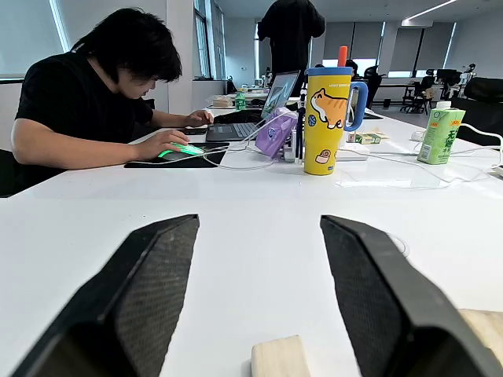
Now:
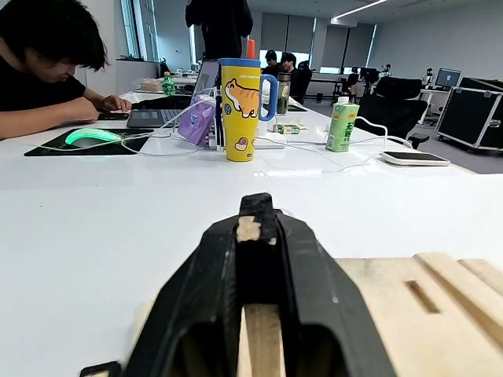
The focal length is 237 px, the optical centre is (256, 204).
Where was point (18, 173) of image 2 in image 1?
[120, 184]
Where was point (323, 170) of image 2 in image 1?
[419, 186]
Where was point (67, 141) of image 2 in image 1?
[159, 155]
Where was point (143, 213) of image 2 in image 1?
[233, 229]
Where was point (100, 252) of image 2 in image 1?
[198, 270]
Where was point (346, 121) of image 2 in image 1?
[448, 129]
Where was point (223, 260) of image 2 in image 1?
on the gripper
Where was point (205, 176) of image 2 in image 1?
[286, 190]
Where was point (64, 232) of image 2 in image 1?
hidden
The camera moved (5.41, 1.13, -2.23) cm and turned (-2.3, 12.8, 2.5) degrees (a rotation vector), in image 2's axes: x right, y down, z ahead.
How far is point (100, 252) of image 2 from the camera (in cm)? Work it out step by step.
Match in image 1: (198, 270)
Lens distortion: small
Corrected for the turn = (198, 270) rotated by (2.3, -12.8, -2.5) degrees = (142, 269)
Shift in x = 142 - 100 = 42 px
Pixels from centre = 142 - 256 = -114 px
Depth = (focal length * move right - pixels from centre * move ahead) / shift = (237 * 5.41 - (-114) * (-2.23)) / 42 = (1282.17 - 254.22) / 42 = 1027.95 / 42 = 24.5 cm
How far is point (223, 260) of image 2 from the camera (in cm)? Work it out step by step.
Match in image 1: it moves with the camera, so can't triangulate
Depth ≈ 6.3 cm
